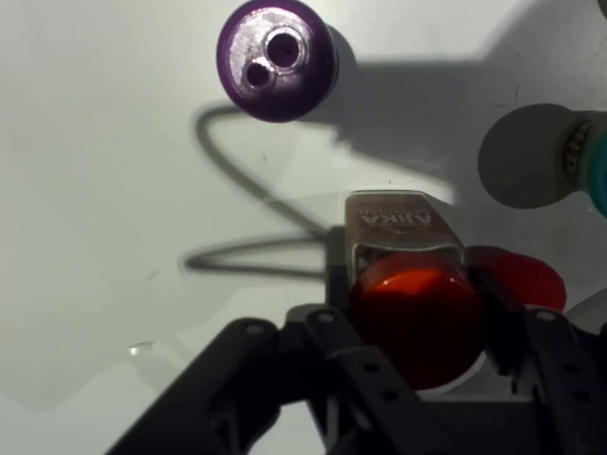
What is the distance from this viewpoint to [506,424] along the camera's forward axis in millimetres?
87

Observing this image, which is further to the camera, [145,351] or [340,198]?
[145,351]

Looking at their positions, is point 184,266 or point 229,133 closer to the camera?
point 229,133

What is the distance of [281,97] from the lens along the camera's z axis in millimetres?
174

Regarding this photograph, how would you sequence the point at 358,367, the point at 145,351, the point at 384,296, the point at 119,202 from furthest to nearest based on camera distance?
1. the point at 145,351
2. the point at 119,202
3. the point at 384,296
4. the point at 358,367

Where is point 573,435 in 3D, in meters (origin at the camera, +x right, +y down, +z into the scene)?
(0.044, 0.034, 0.074)

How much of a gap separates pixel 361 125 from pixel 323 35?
68 mm

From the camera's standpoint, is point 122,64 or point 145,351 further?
point 145,351

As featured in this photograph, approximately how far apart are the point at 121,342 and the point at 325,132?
0.174 m

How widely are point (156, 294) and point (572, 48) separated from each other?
248 mm

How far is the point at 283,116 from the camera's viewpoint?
17.7 cm

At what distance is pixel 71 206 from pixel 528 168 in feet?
0.791

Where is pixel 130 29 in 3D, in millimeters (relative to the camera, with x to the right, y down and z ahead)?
(-83, -95, 228)

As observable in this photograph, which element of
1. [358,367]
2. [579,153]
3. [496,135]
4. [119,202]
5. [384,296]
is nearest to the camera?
[358,367]

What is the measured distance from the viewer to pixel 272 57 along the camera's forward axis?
0.169 meters

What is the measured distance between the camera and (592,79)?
0.696 ft

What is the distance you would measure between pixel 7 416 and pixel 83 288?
11.4 centimetres

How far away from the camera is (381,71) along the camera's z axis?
0.221m

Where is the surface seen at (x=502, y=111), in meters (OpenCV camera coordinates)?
(0.096, -0.056, 0.221)

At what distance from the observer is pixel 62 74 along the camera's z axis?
0.781 ft

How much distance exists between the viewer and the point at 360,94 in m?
0.225

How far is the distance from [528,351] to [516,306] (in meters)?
0.025

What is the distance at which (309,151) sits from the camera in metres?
0.236
